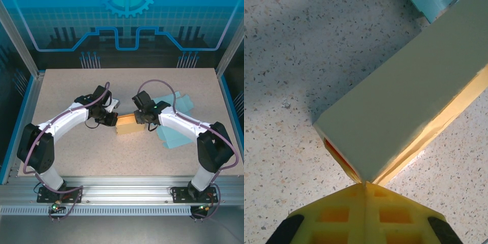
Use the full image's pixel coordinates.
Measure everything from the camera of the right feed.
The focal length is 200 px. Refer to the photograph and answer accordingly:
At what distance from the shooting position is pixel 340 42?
18.9cm

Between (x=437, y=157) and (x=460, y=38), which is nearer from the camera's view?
(x=460, y=38)

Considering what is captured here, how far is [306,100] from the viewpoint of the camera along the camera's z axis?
0.604ft

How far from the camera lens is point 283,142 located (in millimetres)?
181

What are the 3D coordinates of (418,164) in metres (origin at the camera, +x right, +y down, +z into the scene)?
(0.060, 0.049, 0.228)

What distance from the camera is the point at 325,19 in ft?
0.602

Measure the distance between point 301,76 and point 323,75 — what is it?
0.066 feet

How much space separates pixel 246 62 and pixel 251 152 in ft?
0.258

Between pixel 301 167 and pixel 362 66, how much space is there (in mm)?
115

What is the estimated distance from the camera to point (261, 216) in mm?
180

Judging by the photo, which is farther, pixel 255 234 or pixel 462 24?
pixel 255 234

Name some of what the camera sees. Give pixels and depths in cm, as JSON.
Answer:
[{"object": "box", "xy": [419, 97], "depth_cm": 10.2}]

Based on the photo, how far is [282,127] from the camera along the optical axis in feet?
0.589

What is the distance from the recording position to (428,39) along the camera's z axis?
11.5 centimetres

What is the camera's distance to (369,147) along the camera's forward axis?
3.77 inches

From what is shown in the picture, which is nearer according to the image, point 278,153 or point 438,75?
point 438,75

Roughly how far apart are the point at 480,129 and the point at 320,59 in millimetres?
211

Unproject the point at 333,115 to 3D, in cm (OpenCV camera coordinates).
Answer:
(-1.8, -0.3, 10.6)
